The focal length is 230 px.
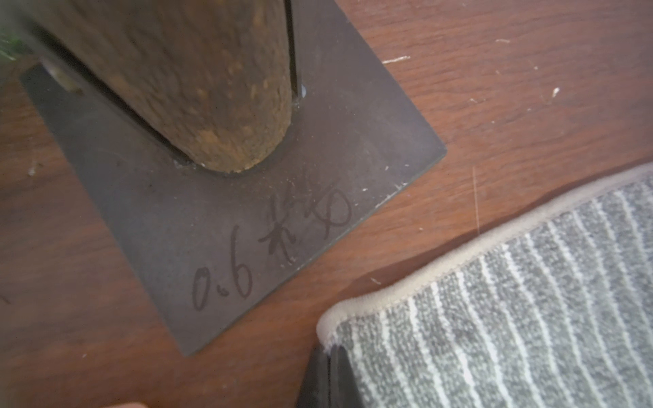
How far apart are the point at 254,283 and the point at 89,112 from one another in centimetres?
11.3

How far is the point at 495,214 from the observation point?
114 millimetres

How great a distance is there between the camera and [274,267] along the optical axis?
103mm

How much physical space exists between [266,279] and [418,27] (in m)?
0.15

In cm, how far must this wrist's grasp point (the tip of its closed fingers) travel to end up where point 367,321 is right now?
1.9

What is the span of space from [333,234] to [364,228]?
0.050 feet

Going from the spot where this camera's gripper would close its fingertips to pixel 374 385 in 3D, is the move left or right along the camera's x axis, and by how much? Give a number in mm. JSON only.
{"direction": "right", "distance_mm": 19}

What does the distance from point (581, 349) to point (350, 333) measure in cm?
10.3

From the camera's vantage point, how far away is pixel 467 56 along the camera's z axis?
128 millimetres

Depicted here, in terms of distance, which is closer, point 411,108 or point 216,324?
point 216,324

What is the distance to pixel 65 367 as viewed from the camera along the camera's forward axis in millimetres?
91

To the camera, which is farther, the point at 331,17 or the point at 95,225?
the point at 331,17

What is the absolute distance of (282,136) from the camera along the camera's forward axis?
103mm

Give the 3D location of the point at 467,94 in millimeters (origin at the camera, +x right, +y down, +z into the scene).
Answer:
(77, -61, 124)

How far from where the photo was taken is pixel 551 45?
0.13 meters

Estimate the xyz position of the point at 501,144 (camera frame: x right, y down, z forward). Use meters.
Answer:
(0.092, -0.034, 0.120)

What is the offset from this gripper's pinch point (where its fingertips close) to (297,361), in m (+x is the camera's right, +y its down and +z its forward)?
(-0.012, 0.010, 0.004)

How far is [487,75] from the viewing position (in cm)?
12.7

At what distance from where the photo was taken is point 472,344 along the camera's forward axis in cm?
9.6

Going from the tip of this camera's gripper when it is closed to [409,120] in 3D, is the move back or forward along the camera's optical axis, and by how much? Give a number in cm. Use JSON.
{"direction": "forward", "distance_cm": 2.3}

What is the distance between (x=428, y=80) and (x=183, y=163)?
0.432 feet

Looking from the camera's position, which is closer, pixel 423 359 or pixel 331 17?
pixel 423 359

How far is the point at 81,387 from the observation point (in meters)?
0.09

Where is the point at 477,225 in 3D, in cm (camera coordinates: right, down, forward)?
(7.5, 0.6, 11.2)

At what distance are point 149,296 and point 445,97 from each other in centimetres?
17.0
